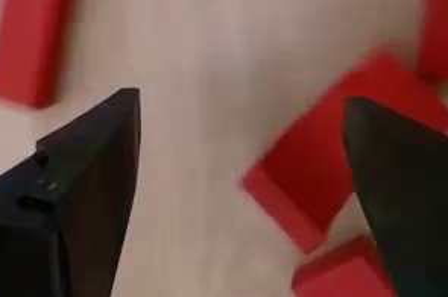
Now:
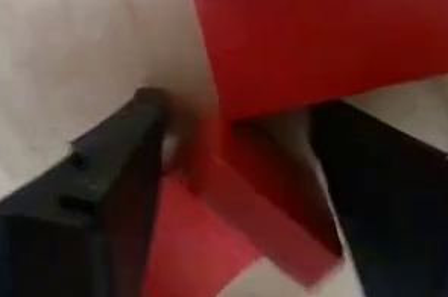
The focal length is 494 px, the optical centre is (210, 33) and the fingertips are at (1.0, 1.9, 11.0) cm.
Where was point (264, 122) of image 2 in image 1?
[439, 82]
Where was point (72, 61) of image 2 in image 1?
[337, 12]
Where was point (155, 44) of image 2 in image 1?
[386, 19]
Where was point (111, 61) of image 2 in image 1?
[359, 19]
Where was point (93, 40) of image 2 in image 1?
[353, 6]
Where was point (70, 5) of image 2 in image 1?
out of view
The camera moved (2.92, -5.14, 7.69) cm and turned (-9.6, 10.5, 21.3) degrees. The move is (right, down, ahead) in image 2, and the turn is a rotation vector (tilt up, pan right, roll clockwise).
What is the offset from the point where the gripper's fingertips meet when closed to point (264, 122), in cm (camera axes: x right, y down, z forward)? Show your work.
Match in image 1: (439, 82)
Lens distortion: small
Without the rotation = (439, 82) rotated by (9.6, -10.5, -21.3) degrees = (327, -66)
Disparity in y = -66 - 122 = -188 px
Pixels from centre = -66 - 33 = -99 px
Depth = (focal length * move down - pixels from centre * move ahead) / disparity = (494 * (-5.14) - (-99) * 7.69) / (-188) = (-2539.16 - (-761.31)) / (-188) = -1777.85 / (-188) = 9.5 cm
Right of the camera = (x - centre x) * depth / focal length = (264 - 210) * 9.5 / 494 = 1.0 cm
Down from the camera = (y - centre y) * depth / focal length = (122 - 33) * 9.5 / 494 = 1.7 cm
Offset = (right, down, depth) - fingertips = (1.0, 1.7, 9.5) - (1.0, 1.9, 11.0) = (0.0, -0.2, -1.5) cm
If I closed now, would that point be between the fingertips? yes
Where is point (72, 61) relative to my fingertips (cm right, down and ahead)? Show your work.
Match in image 1: (337, 12)
Lens distortion: small
Without the rotation = (337, 12) rotated by (9.6, -10.5, -21.3) degrees = (216, -97)
Disparity in y = -97 - 61 = -158 px
Pixels from centre = -97 - 33 = -130 px
Depth = (focal length * move down - pixels from centre * move ahead) / disparity = (494 * (-5.14) - (-130) * 7.69) / (-158) = (-2539.16 - (-999.7)) / (-158) = -1539.46 / (-158) = 9.7 cm
Right of the camera = (x - centre x) * depth / focal length = (72 - 210) * 9.7 / 494 = -2.7 cm
Down from the camera = (y - centre y) * depth / focal length = (61 - 33) * 9.7 / 494 = 0.5 cm
Offset = (right, down, depth) - fingertips = (-2.7, 0.5, 9.7) - (1.0, 1.9, 11.0) = (-3.7, -1.4, -1.3) cm
If I closed now, would that point be between the fingertips? maybe
